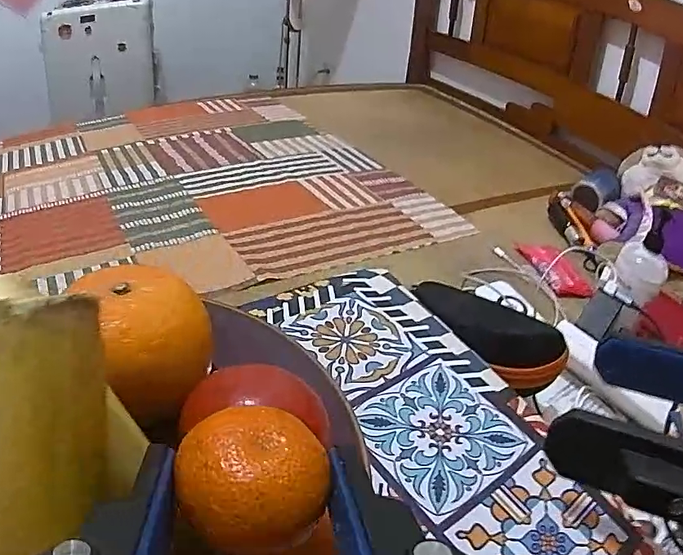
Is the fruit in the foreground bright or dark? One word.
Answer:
Bright
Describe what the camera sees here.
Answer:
A gripper holds a small orange citrus fruit near a plate of fruit on a tile-patterned mat, with a patchwork cloth, a black case and assorted clutter behind.
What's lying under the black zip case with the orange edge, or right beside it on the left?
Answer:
The blue and white tile-patterned mat is right beside it on the left.
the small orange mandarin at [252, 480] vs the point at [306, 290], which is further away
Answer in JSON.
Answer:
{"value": "point at [306, 290]"}
